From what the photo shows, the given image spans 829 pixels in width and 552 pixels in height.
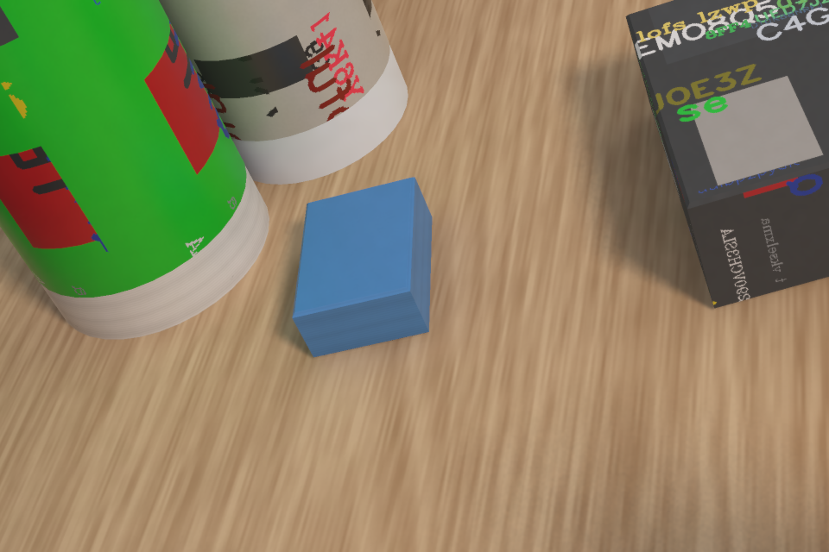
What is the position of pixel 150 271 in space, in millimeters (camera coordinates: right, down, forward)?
(-62, -1, 339)

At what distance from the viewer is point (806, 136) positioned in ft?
0.92

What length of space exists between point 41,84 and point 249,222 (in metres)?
0.07

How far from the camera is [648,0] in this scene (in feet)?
1.26

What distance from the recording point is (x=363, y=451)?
30.0 cm

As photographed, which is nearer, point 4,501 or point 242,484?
point 242,484

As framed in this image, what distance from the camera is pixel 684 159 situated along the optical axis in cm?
28.7

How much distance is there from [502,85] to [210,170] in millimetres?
84

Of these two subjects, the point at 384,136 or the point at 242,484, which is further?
the point at 384,136

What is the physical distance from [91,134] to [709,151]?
132 millimetres

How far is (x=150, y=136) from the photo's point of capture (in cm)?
32.4

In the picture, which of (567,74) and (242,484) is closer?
(242,484)

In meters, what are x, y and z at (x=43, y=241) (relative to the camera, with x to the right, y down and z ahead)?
(-0.086, -0.008, 0.334)

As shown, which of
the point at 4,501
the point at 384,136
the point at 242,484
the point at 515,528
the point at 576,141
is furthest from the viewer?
the point at 384,136

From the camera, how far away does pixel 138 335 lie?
352 millimetres

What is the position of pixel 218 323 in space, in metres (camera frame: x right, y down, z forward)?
(-0.047, 0.012, 0.346)

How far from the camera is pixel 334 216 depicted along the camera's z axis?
337 mm

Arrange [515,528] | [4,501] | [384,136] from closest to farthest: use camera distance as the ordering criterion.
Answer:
[515,528] → [4,501] → [384,136]

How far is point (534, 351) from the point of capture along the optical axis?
304 mm

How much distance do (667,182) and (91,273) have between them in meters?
0.14

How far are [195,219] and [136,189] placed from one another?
0.060 feet

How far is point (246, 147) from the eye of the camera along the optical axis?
0.37 meters
